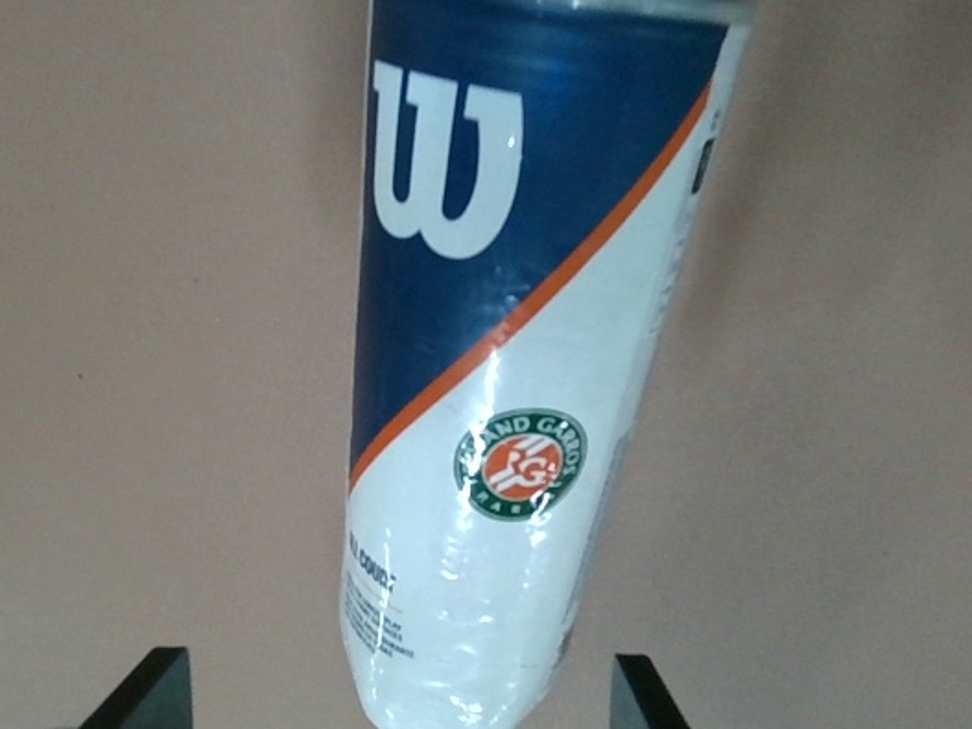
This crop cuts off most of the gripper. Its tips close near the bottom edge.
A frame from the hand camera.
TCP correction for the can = Right: 2.6 centimeters and up: 11.7 centimeters.
